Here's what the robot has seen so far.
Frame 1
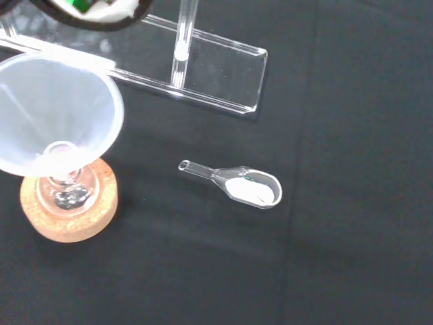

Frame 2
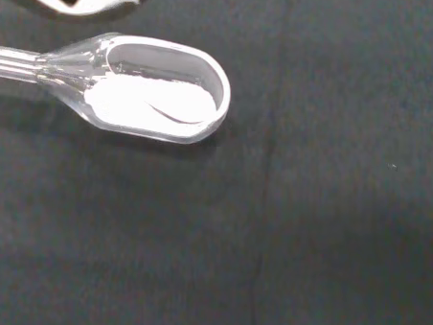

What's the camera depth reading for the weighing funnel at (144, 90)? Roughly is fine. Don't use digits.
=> Twenty-three centimetres
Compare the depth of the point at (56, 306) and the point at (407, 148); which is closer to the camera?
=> The point at (56, 306)
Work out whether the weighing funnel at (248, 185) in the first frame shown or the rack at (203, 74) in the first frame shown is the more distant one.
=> The rack
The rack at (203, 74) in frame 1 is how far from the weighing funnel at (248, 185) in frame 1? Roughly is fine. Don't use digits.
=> Sixteen centimetres
